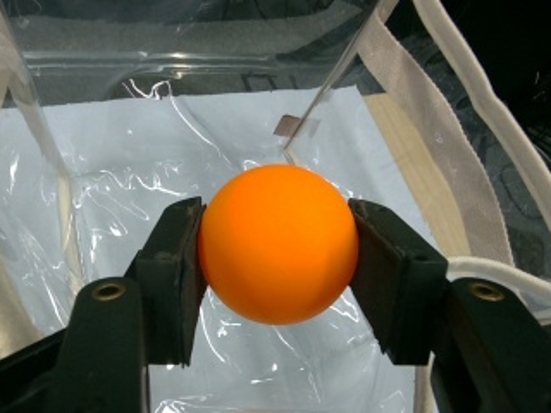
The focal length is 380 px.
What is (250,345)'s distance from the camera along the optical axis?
29.6 cm

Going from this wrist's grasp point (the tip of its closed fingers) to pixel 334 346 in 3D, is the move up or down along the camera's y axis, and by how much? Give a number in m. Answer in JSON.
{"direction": "down", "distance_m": 0.111}

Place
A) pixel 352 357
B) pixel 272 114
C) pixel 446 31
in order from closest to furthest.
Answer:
pixel 446 31 → pixel 352 357 → pixel 272 114

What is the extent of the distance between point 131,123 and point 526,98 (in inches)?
65.34

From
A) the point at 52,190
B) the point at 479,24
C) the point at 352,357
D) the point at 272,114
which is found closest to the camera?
the point at 52,190

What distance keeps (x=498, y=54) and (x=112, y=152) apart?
139.6 cm

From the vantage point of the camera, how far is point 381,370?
324mm

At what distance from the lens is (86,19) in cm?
31.1

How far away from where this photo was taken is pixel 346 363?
12.46 inches

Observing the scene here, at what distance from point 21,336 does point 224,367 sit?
0.741 feet

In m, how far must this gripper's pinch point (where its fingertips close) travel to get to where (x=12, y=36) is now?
0.154

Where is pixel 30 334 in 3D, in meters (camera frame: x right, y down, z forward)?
(-0.056, 0.029, 0.081)

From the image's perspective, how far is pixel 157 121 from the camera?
347 millimetres

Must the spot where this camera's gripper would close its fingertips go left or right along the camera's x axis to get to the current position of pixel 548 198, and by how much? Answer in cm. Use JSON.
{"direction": "right", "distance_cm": 11.4}

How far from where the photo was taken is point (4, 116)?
1.004ft

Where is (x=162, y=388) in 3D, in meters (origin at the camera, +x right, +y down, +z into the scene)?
(-0.081, 0.131, 0.262)

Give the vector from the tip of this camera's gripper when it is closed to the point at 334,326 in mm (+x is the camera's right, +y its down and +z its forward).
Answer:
(51, 96, 214)

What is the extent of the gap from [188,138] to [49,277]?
169 mm

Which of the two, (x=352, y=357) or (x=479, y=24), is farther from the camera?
(x=479, y=24)

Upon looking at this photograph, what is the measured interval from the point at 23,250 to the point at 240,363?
187mm

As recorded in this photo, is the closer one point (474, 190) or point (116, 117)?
point (474, 190)

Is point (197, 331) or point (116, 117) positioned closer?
point (197, 331)

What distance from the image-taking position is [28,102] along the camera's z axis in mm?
198

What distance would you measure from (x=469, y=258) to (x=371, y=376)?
0.221 metres

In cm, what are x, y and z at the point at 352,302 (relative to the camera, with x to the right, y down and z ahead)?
(6.8, 8.6, 34.2)

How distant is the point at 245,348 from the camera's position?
293 millimetres

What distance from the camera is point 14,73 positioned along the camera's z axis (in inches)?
6.45
